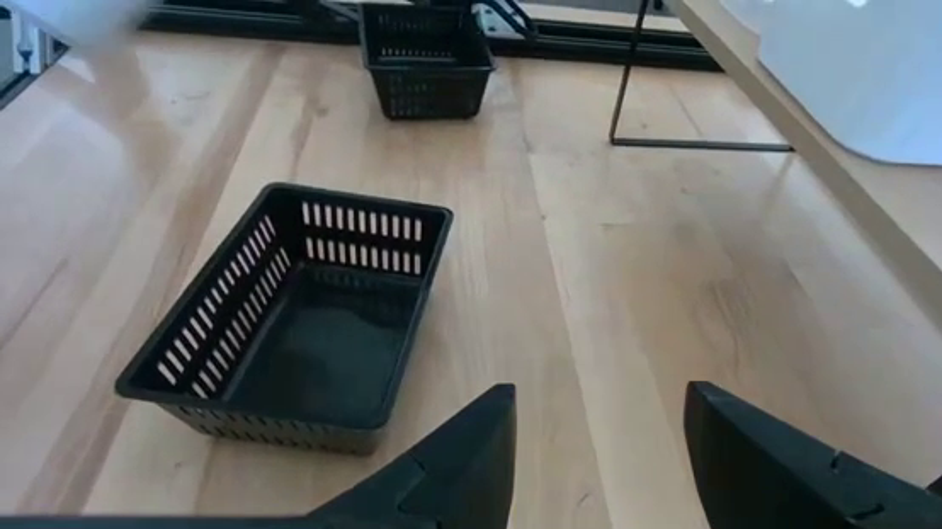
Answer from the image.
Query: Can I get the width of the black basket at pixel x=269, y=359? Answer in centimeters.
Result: 11.2
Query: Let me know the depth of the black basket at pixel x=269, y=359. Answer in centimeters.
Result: 30.1
